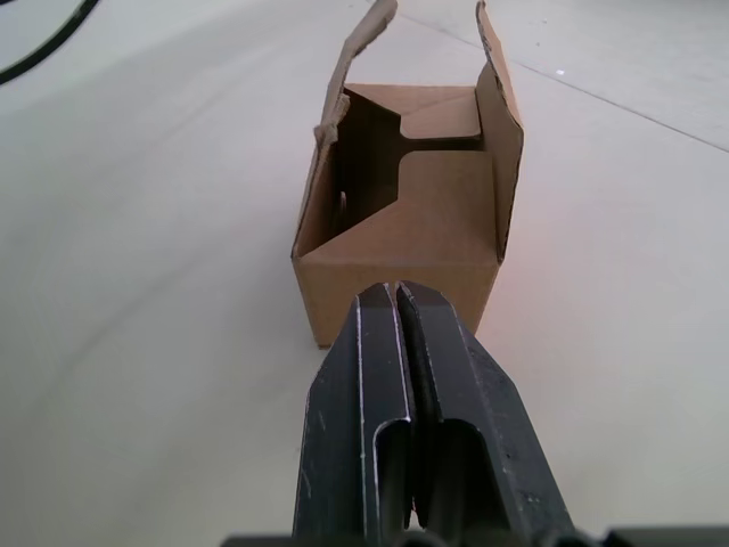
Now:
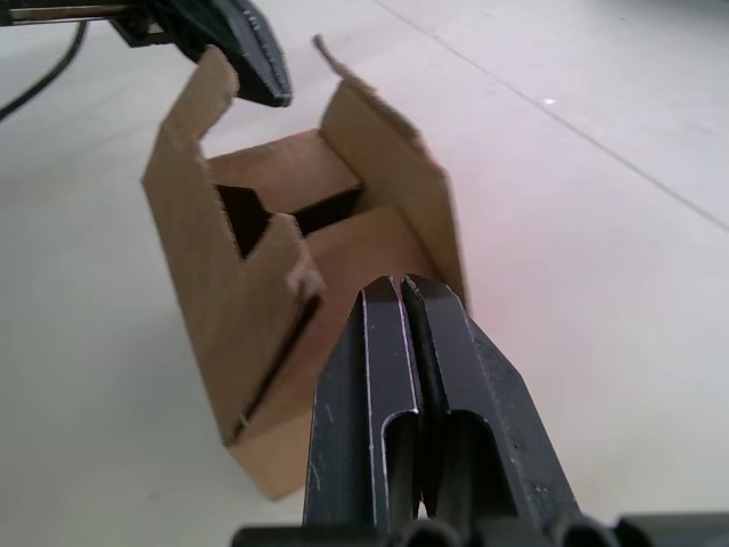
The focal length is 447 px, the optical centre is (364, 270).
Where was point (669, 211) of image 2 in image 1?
[694, 149]
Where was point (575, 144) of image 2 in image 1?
[596, 104]
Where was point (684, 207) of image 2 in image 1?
[707, 144]
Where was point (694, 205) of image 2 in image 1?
[716, 141]
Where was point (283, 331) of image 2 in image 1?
moved
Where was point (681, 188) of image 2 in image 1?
[702, 128]
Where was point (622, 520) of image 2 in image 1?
on the gripper
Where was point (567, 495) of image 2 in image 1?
on the gripper
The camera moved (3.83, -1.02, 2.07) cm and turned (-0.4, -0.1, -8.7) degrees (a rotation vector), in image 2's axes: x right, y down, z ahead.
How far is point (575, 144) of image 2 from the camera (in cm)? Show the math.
Match in image 1: (596, 104)
Lens distortion: small
Corrected for the turn = (596, 104) rotated by (0.4, 0.1, 8.7) degrees = (620, 138)
Parallax in x = 620 - 575 = 45 px
Pixels from centre = 620 - 364 = 256 px
Depth = (focal length * move right - pixels from centre * move ahead) / parallax = (447 * 3.83 - 256 * 2.07) / 45 = (1712.01 - 529.92) / 45 = 1182.09 / 45 = 26.3 cm
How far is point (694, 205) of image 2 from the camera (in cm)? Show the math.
Match in image 1: (716, 141)
Lens distortion: too large to triangulate
Depth: about 22.5 cm
